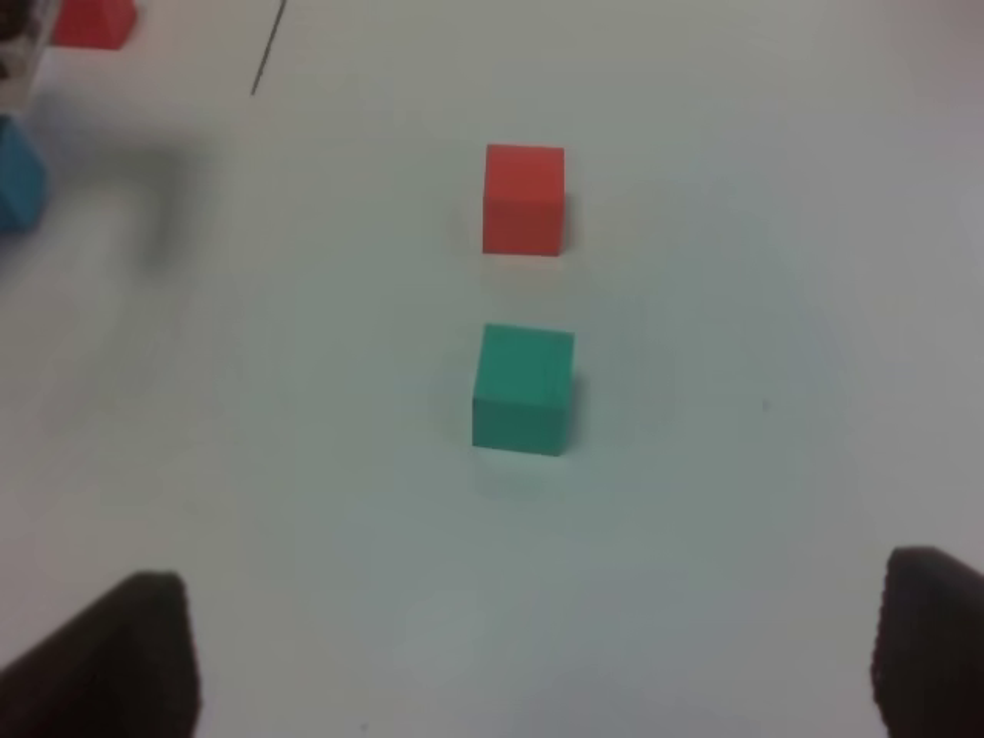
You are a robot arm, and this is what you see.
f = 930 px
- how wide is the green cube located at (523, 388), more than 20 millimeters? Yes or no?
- Yes.
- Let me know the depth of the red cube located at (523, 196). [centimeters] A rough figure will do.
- About 46 centimeters.
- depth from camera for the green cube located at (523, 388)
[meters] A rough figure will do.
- About 0.39 meters.
